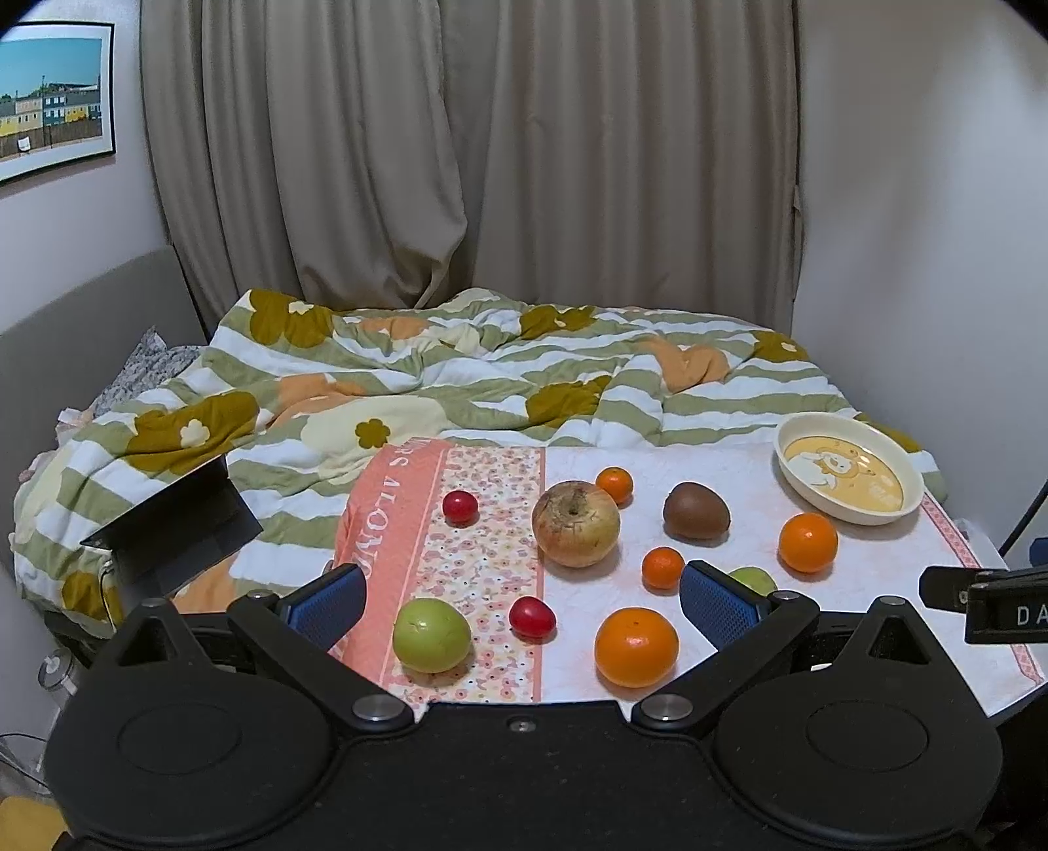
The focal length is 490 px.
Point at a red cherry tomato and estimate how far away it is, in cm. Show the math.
Location: (532, 618)
Edge pixels: (510, 607), (553, 629)
Size in pixels = √((553 − 510)² + (629 − 607)²) = 48 px
Actual size ≈ 3.5 cm
Distance from the camera = focal length × actual size / size in pixels = 490 × 3.5 / 48 = 35.7 cm
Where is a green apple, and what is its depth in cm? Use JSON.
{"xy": [431, 633], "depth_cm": 30.7}
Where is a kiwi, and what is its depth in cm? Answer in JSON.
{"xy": [693, 512], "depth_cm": 41.5}
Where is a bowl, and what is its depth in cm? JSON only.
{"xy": [838, 462], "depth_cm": 50.6}
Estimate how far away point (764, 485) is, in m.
0.489
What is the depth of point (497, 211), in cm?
138.3
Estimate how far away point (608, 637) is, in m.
0.306
